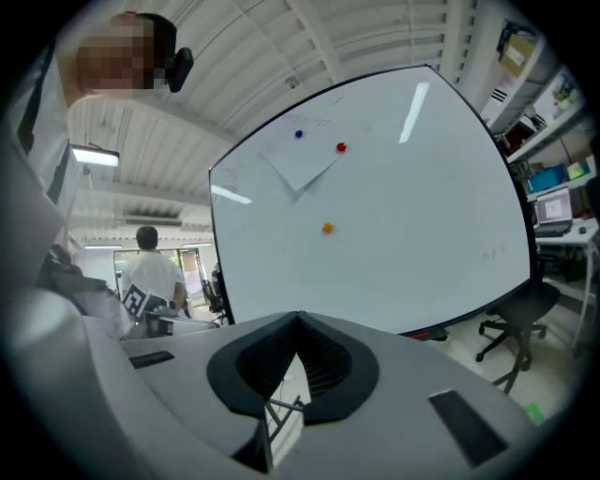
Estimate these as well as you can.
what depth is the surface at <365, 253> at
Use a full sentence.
The surface at <365, 253> has a depth from the camera of 36.5cm.
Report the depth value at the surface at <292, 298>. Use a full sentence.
By my estimate, the surface at <292, 298> is 45.4cm from the camera.
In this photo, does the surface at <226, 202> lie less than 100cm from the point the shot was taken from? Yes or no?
Yes
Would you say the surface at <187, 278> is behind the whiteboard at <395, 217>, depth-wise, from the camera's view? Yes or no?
Yes
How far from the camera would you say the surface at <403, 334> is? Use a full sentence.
The picture puts the surface at <403, 334> at a depth of 30.3cm.
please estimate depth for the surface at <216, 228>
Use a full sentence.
From the lens, the surface at <216, 228> is about 63.1cm away.
